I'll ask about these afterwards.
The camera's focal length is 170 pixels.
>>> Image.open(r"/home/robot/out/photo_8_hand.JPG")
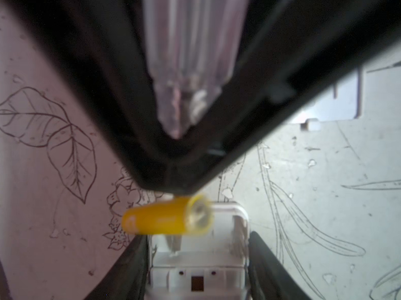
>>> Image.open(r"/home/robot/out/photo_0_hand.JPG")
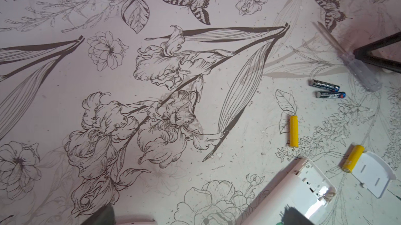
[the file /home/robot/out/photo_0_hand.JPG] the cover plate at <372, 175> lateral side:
right
